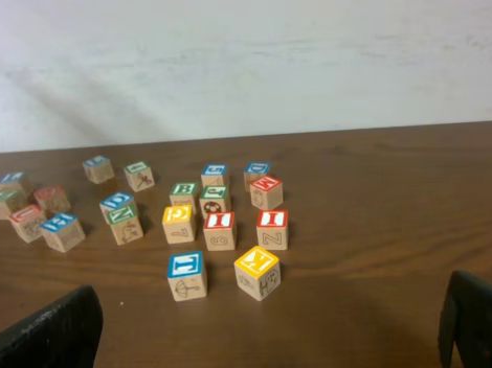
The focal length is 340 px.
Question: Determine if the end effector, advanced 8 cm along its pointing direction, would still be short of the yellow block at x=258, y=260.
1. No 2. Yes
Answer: 2.

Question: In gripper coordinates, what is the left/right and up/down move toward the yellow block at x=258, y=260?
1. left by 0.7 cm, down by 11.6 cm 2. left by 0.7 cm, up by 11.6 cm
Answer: 1.

